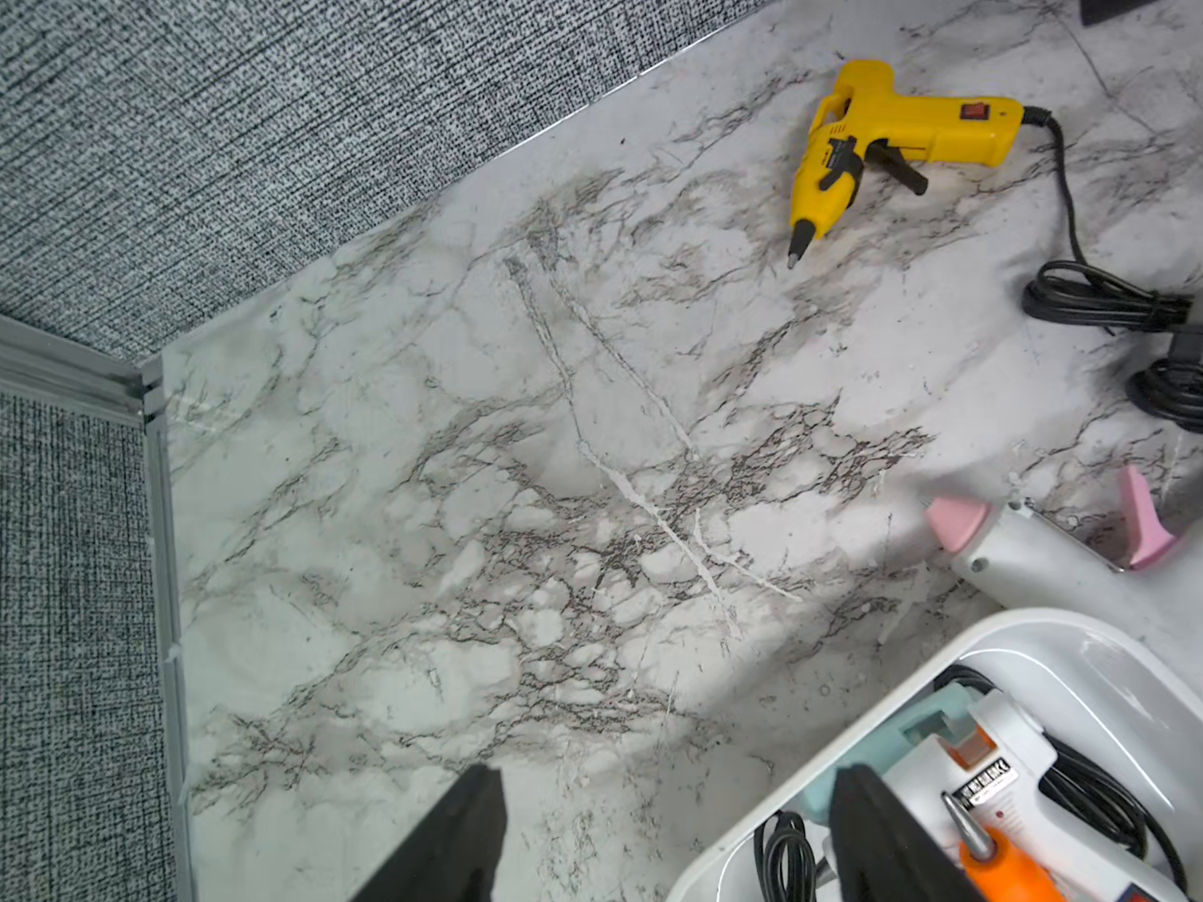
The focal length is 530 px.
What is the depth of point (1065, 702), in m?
0.252
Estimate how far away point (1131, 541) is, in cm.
25.2
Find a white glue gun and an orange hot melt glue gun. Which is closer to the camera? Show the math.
White glue gun: pixel (1184, 595), depth ~ 22.7 cm
Orange hot melt glue gun: pixel (871, 124), depth ~ 30.8 cm
Compare the depths: 22.7 < 30.8
Answer: white glue gun
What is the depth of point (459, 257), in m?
0.398
